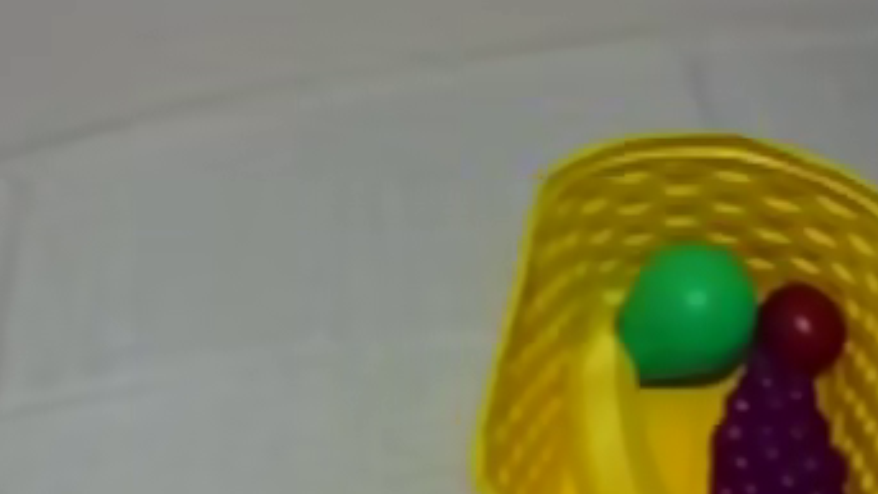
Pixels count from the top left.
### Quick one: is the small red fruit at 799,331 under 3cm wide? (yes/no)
no

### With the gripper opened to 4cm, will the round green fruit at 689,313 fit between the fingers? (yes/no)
no

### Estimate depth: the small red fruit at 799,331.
Around 46.8cm.

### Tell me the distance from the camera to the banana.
Somewhere near 44.8cm.

